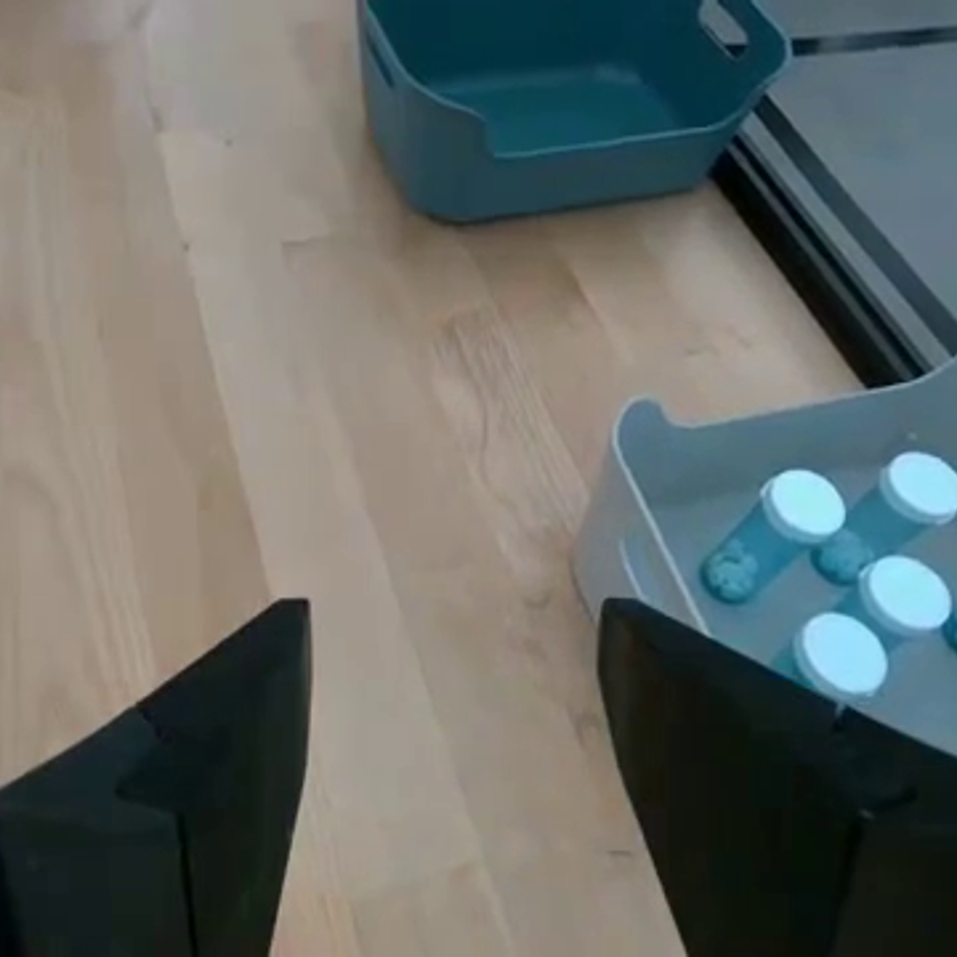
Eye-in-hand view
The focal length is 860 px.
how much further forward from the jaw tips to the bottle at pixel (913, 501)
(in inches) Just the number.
7.2
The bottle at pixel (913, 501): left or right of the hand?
right
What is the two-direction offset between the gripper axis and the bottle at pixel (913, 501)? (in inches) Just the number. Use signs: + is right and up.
(7.1, -2.2)
